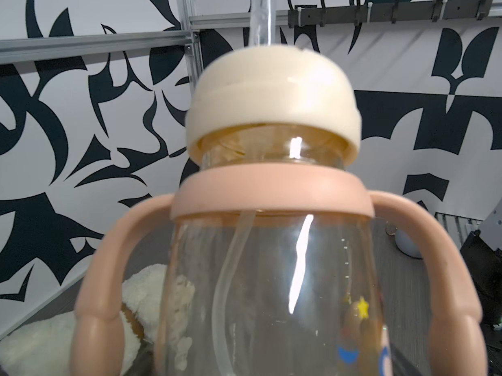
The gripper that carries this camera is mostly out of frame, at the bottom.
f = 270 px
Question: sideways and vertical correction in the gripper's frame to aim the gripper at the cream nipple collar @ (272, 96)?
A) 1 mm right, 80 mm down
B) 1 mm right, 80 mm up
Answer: B

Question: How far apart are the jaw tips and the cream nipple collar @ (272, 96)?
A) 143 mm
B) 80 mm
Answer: B

